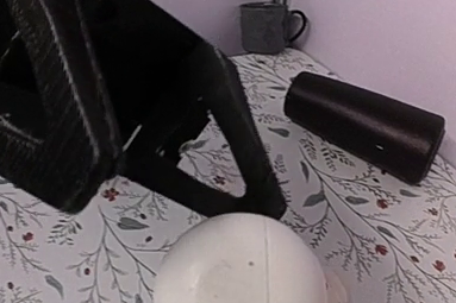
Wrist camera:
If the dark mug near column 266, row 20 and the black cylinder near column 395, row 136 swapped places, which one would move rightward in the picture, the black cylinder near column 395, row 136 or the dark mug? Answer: The dark mug
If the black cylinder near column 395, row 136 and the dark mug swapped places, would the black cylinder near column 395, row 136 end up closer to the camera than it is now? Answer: No
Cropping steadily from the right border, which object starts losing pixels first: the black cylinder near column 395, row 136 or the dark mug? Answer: The black cylinder
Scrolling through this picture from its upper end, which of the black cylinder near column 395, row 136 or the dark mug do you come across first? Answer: The dark mug
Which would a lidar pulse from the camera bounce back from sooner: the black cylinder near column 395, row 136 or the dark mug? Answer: The black cylinder
